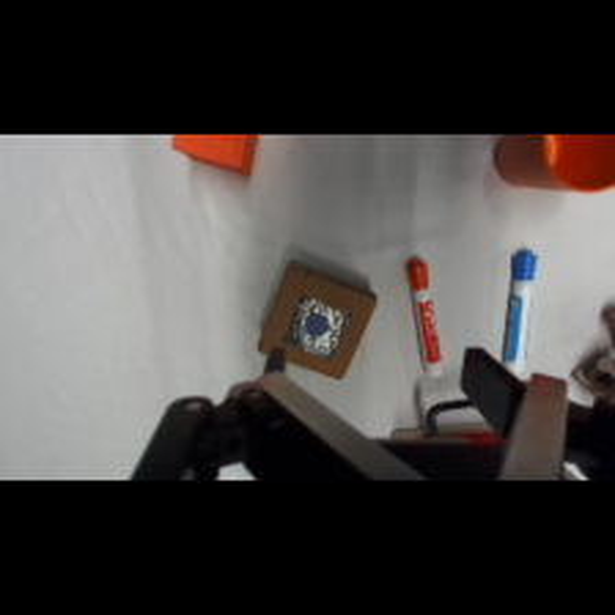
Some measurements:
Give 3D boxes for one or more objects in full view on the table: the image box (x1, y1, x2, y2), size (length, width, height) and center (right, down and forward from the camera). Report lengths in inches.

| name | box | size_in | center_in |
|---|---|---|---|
| blue marker | [502, 250, 538, 373] | [4.7, 0.8, 0.7] | [8.4, 0.1, 13.2] |

